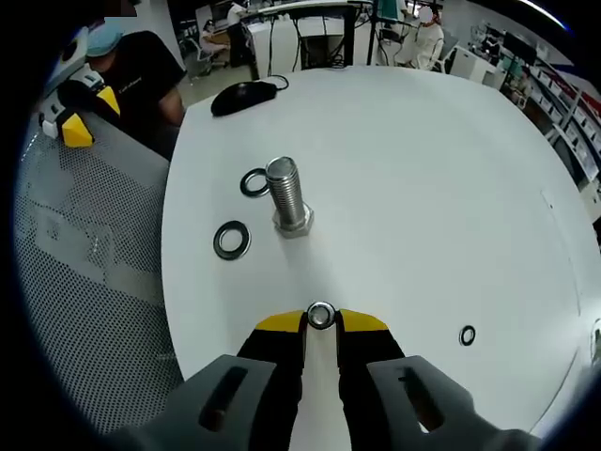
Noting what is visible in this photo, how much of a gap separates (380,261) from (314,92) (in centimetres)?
28.4

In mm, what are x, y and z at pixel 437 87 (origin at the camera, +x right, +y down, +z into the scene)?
(296, -322, 315)

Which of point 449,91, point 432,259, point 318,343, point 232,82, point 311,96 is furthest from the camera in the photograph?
point 232,82

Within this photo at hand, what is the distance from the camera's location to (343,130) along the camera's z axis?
222mm

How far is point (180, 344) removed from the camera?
119 mm

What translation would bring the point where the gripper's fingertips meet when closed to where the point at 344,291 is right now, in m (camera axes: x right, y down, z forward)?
(0.012, -0.006, 0.011)

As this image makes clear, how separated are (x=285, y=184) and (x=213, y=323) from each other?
122 mm

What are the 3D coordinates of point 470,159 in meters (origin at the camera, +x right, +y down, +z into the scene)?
(0.219, -0.090, 0.199)

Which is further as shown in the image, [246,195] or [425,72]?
[425,72]

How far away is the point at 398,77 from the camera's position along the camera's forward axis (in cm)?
32.3

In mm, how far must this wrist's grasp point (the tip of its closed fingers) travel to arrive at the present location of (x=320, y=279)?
22

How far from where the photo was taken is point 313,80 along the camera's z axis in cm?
30.7

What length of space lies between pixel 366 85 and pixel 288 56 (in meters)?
1.67

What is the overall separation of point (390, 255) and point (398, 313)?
4.7cm

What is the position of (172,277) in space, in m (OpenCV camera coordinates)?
(-0.131, 0.050, 0.148)

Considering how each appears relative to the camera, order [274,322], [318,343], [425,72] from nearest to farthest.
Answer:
1. [274,322]
2. [318,343]
3. [425,72]

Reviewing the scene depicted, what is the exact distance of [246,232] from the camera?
0.16 m

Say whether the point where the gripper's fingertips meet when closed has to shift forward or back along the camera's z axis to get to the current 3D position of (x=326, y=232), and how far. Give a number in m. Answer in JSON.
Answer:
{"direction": "forward", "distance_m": 0.033}

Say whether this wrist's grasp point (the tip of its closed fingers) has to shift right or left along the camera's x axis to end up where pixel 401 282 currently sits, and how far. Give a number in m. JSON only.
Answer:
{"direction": "right", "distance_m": 0.058}

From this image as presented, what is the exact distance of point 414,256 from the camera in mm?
147

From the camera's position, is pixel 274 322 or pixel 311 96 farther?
pixel 311 96

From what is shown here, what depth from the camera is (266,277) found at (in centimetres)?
14.6

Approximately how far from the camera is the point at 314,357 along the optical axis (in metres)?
0.12

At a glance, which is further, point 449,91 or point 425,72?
point 425,72

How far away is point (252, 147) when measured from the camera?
0.22 m

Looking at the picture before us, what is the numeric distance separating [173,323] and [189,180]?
0.526 feet

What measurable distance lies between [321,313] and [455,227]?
0.15 metres
